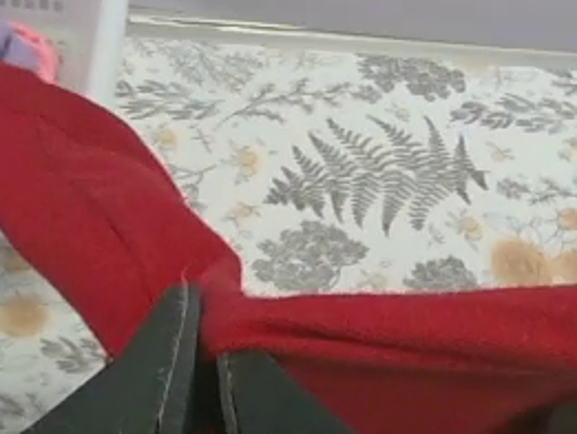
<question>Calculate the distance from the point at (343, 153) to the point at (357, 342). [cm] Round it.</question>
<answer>About 48 cm.</answer>
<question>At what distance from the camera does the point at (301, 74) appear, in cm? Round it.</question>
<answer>About 64 cm.</answer>
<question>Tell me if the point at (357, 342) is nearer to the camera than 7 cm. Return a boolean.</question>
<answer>False</answer>
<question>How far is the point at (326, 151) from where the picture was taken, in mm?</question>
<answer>About 606 mm.</answer>
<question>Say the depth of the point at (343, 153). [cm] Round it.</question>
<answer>About 61 cm.</answer>
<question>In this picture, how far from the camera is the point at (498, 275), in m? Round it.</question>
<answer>About 0.57 m.</answer>
